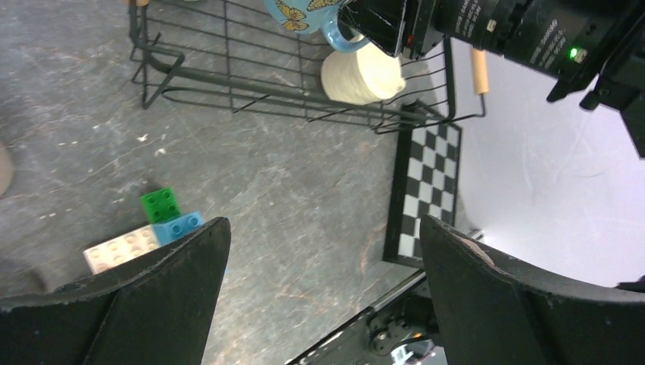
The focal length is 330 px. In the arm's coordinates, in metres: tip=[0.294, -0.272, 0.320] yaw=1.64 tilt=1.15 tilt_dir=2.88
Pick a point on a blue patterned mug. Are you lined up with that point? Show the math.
Blue patterned mug: at (305, 15)
Where the gripper would land, going straight down: (176, 232)
Gap right in the picture ≈ 0.071 m
Gap up in the picture ≈ 0.212 m
Picture right, in the arm's axes = (cos(yaw), sin(yaw)) = (cos(1.64), sin(1.64)) = (-0.069, 0.998)
Picture up, in the arm's axes = (-sin(yaw), cos(yaw)) = (-0.998, -0.069)
Move = gap right · picture right + gap up · picture up = 0.071 · (-0.069, 0.998) + 0.212 · (-0.998, -0.069) = (-0.216, 0.056) m
New position = tip + move = (0.294, -0.272) + (-0.216, 0.056) = (0.078, -0.216) m
Distance to move = √((-0.216)² + 0.056²) = 0.223 m
Lined up (within 0.02 m)? 0.223 ≥ 0.02, so no
